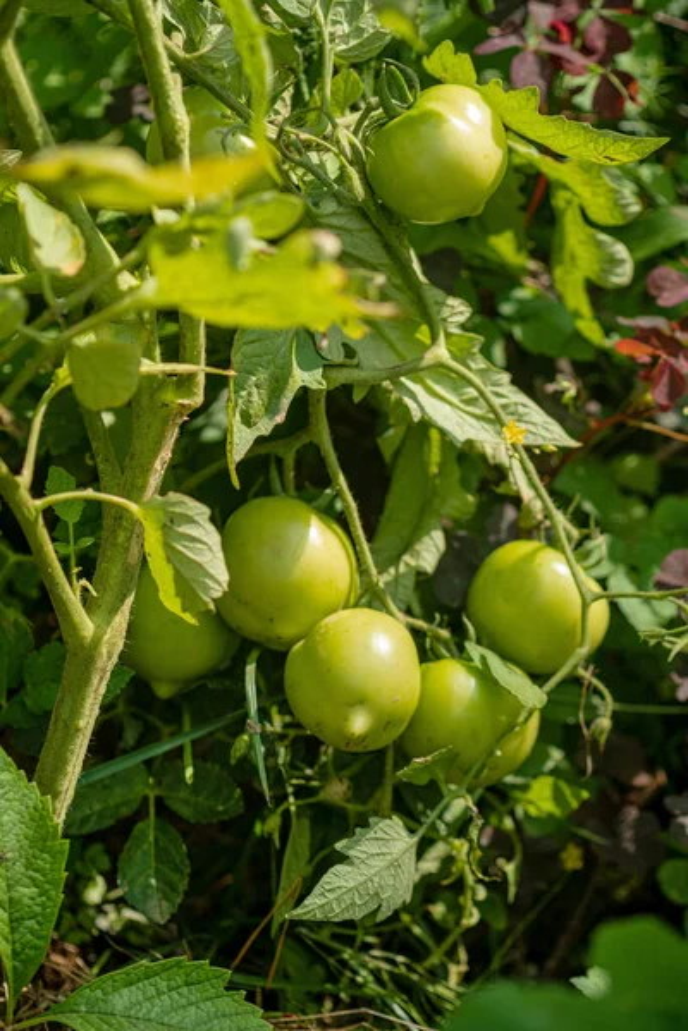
Query: depth from camera for the spot at column 466, row 549
[centimeters] A rough figure will do. Answer in a sentence.
Result: The depth at the spot at column 466, row 549 is 87 cm.
Query: Work out how far the tomato plant branch at pixel column 356, row 519 is from the camera's viewpoint. [centimeters] A rough figure will do. Answer in a sentence.
Result: The estimated depth of the tomato plant branch at pixel column 356, row 519 from the camera is 78 cm.
Query: Where along the depth axis is the green tomato at pixel column 284, row 571, counting from the camera (centimeters)? A rough figure will do. Answer in a sentence.
Result: The photo places the green tomato at pixel column 284, row 571 at a depth of 74 cm.
Query: Is it the case that the unripe tomato cluster is closer to the camera than the spot at column 140, row 701? Return a boolean.
Result: true
Query: Need depth of the spot at column 363, row 598 from the camera. [centimeters] A rough figure will do. Answer in a sentence.
Result: Along the camera's viewing axis, the spot at column 363, row 598 is 79 cm out.
Query: From this vantage point, how far off is the spot at column 590, row 243 (centimeters)? A rough figure will do. Answer in a sentence.
Result: The distance from the camera to the spot at column 590, row 243 comes out to 88 cm.
Query: What is the direct line distance between the green tomato at pixel column 284, row 571 and the tomato plant branch at pixel column 356, row 519 (centimeters)? A rough figure will do. Answer in a sentence.
Result: The tomato plant branch at pixel column 356, row 519 lies at a distance from the green tomato at pixel column 284, row 571 of about 5 cm.
Query: What's the length of the vector from the spot at column 466, row 549 to the unripe tomato cluster at pixel column 368, row 645 (centimeters)? A rough figure will do. Answer in a sentence.
Result: Between the spot at column 466, row 549 and the unripe tomato cluster at pixel column 368, row 645, the distance is 15 cm.
